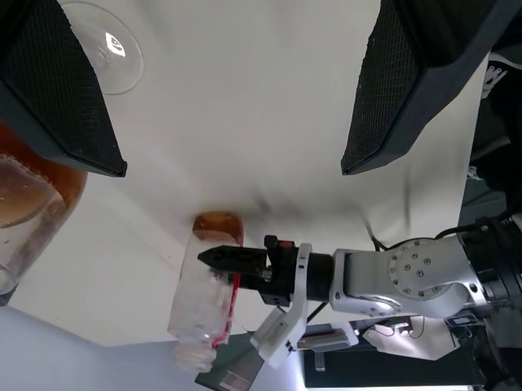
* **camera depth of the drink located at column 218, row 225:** 366 millimeters
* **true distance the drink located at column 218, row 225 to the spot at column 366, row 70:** 304 millimeters
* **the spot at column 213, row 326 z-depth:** 296 millimeters
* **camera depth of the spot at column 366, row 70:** 80 millimeters
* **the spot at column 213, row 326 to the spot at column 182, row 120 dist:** 188 millimeters
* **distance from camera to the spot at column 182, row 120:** 276 millimeters
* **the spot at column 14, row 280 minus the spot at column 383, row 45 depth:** 70 millimeters
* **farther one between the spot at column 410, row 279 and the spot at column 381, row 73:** the spot at column 410, row 279
